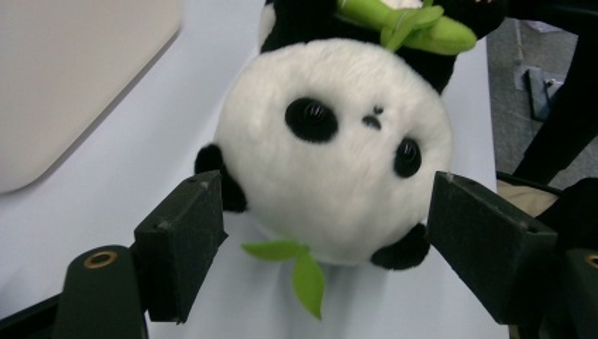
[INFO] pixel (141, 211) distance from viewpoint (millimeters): 224
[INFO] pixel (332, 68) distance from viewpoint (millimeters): 145
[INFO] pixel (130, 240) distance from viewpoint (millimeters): 212
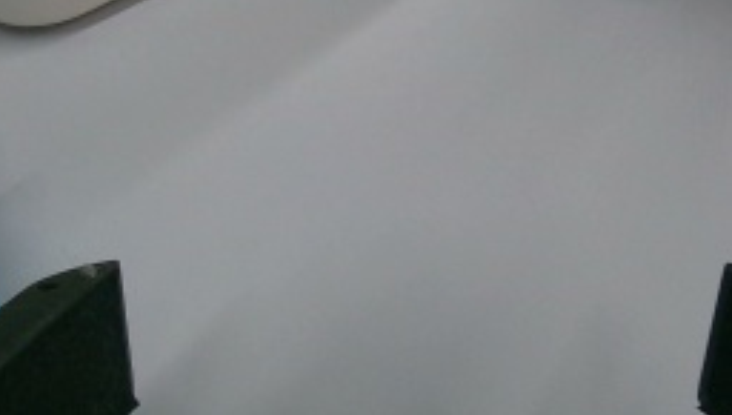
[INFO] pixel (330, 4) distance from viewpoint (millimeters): 268
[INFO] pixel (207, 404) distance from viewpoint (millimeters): 144
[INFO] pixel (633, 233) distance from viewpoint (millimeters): 179
